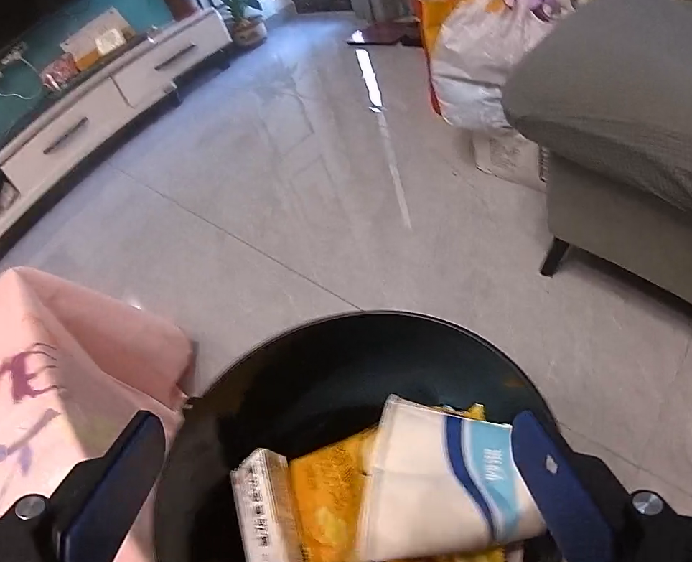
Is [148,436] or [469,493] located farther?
[469,493]

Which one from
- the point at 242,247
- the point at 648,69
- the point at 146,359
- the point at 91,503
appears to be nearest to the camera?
the point at 91,503

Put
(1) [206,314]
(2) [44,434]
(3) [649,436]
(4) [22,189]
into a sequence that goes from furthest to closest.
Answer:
(4) [22,189]
(1) [206,314]
(3) [649,436]
(2) [44,434]

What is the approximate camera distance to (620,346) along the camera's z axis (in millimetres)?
604

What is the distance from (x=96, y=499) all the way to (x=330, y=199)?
3.277ft

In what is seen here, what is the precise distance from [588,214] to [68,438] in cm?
65.5

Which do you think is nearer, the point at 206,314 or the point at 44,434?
the point at 44,434

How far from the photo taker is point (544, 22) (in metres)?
0.633

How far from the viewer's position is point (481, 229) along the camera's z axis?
0.845m

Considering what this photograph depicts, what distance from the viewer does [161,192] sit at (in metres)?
1.322

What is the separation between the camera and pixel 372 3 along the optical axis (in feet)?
5.931

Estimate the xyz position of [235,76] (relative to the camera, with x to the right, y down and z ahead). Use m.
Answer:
(-0.514, -0.956, 1.865)

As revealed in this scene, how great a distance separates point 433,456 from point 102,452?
0.804 feet

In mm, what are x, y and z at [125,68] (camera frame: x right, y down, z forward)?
(-945, -919, 1575)

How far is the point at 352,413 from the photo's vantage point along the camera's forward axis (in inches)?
11.37

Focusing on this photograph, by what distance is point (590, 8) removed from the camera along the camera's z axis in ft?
1.813

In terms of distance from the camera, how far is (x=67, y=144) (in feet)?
4.991

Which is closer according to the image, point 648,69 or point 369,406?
point 369,406

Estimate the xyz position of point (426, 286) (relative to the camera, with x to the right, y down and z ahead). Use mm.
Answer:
(146, 10, 794)

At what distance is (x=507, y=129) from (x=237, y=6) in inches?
73.47

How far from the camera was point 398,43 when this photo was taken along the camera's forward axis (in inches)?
63.64

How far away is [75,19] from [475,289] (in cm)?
206.0

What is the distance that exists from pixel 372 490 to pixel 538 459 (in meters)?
0.099
